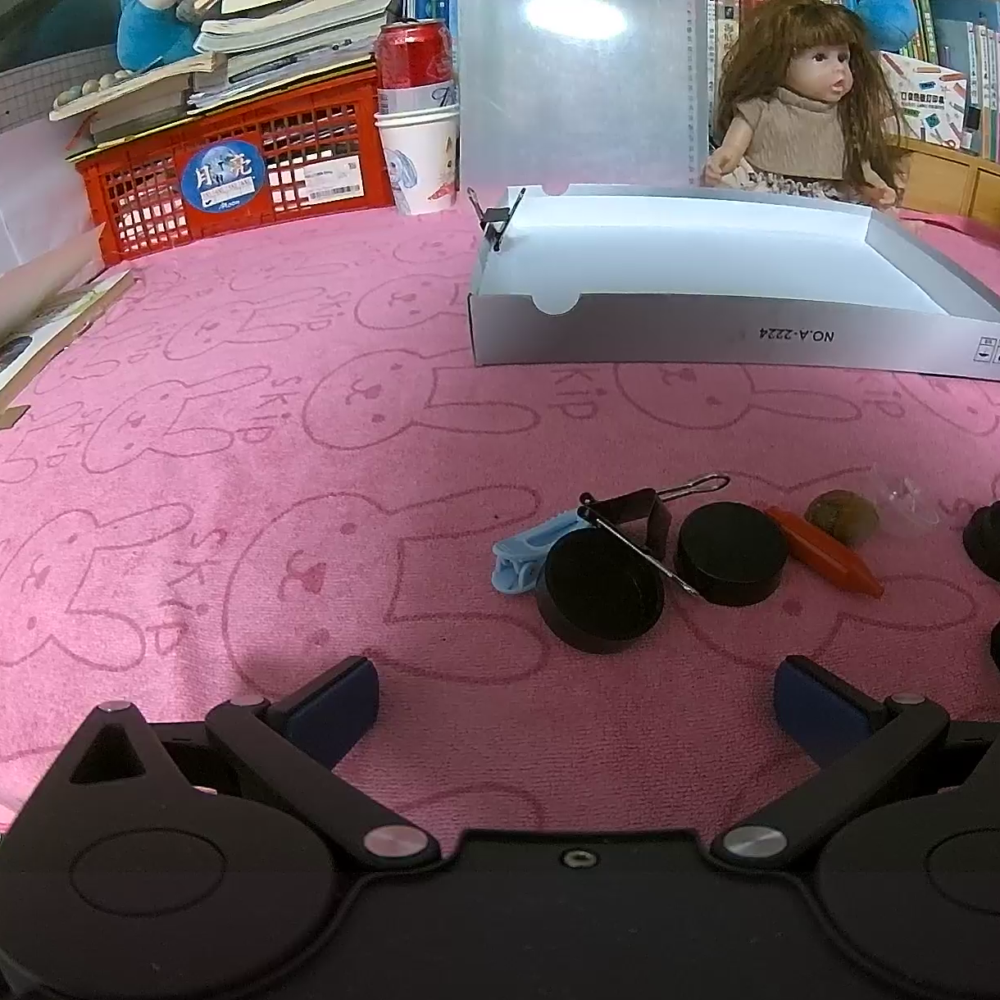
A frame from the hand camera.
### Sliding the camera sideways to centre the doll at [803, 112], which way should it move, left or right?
right

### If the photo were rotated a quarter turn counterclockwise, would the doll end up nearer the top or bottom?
top

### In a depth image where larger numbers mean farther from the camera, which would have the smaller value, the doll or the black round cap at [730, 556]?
the black round cap

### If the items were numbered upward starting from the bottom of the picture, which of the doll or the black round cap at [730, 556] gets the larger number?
the doll

